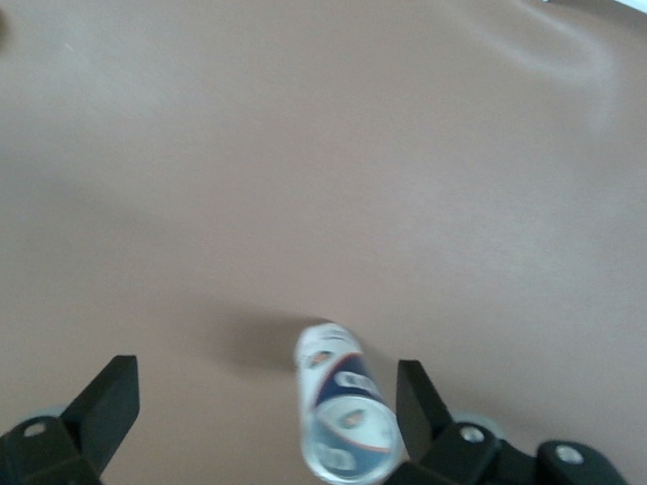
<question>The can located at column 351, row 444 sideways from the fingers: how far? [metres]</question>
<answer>right 0.054</answer>
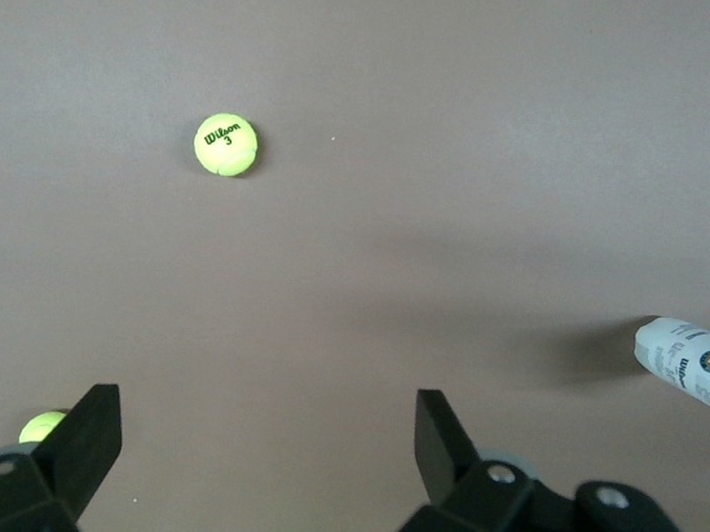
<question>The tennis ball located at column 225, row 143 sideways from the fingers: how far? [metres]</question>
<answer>left 0.070</answer>
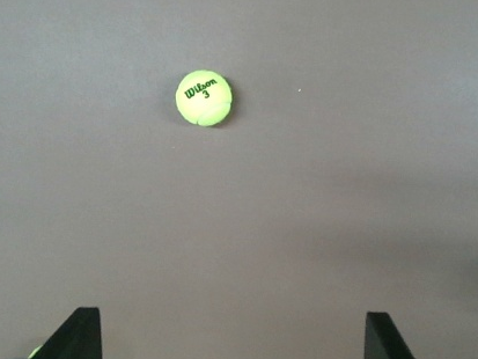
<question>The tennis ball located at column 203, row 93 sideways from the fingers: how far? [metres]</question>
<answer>left 0.060</answer>
